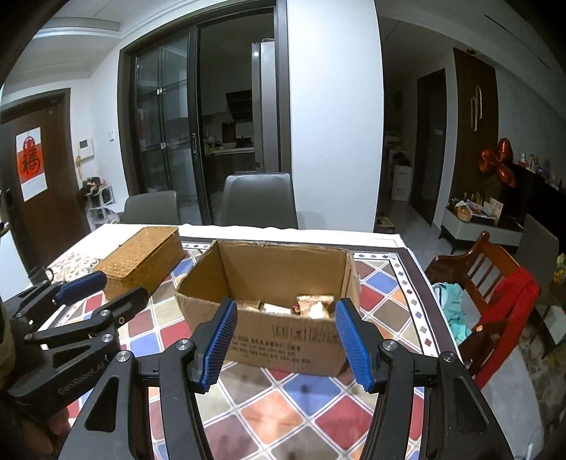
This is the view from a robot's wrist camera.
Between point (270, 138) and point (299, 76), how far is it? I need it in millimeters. about 529 mm
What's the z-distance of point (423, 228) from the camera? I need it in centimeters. about 238.6 cm
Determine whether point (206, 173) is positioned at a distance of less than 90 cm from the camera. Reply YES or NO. NO
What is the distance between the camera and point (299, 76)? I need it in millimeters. about 1062 mm
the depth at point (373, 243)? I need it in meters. about 0.656 m
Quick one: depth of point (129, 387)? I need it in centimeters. about 4.8 cm
